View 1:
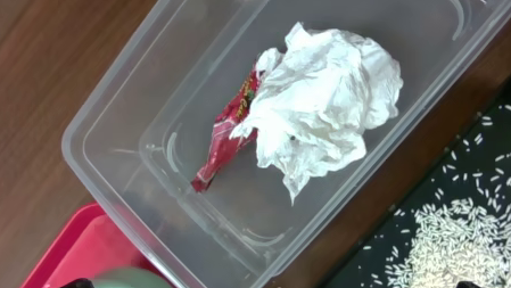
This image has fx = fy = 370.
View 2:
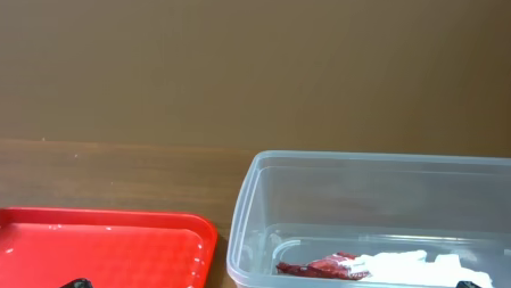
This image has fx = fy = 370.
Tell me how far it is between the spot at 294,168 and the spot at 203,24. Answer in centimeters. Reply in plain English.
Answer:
A straight line from the spot at 294,168 to the spot at 203,24 would be 31.2 centimetres long.
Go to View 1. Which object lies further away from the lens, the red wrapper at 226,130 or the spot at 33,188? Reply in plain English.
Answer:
Of the pair the red wrapper at 226,130 and the spot at 33,188, the one farther out is the spot at 33,188.
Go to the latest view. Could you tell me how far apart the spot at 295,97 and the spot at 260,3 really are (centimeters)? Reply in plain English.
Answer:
The spot at 295,97 and the spot at 260,3 are 15.0 centimetres apart.
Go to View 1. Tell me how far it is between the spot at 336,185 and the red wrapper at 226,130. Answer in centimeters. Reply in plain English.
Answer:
distance from the spot at 336,185 to the red wrapper at 226,130 is roughly 10.7 centimetres
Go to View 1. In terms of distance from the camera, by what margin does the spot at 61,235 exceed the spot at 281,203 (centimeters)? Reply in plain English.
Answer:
The spot at 61,235 is farther from the camera than the spot at 281,203 by 5.4 centimetres.
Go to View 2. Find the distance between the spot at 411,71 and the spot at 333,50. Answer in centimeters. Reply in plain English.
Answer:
The distance from the spot at 411,71 to the spot at 333,50 is 12.1 centimetres.
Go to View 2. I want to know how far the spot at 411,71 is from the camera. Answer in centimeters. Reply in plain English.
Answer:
The distance from the camera to the spot at 411,71 comes out to 55.3 centimetres.
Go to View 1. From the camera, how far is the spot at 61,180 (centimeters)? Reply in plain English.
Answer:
Seen from the camera, the spot at 61,180 lies at a depth of 40.9 centimetres.
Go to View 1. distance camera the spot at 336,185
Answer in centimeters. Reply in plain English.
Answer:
The spot at 336,185 sits 31.2 centimetres from the camera.
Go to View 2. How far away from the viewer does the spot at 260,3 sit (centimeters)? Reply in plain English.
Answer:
The spot at 260,3 appears at a camera distance of 54.9 centimetres.
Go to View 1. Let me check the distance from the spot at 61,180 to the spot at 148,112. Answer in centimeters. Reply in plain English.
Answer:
A string stretched from the spot at 61,180 to the spot at 148,112 would measure 14.4 centimetres.
